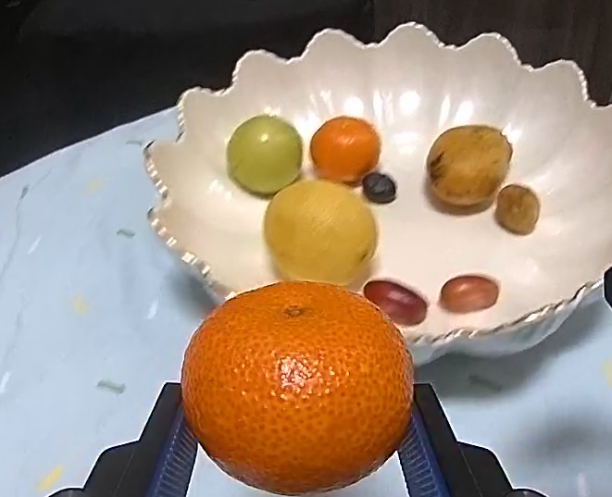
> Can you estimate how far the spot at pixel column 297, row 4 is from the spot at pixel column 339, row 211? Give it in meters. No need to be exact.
They're about 0.35 metres apart.
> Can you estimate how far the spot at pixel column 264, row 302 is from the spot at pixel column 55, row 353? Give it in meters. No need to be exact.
They're about 0.23 metres apart.
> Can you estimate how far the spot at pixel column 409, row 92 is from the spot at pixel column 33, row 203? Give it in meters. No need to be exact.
They're about 0.29 metres apart.
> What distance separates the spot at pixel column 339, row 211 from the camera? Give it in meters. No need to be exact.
I'd say 0.27 metres.
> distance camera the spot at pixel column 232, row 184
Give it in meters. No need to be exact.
0.35 metres, roughly.
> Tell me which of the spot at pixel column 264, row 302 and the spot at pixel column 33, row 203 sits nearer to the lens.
Pretty sure it's the spot at pixel column 264, row 302.
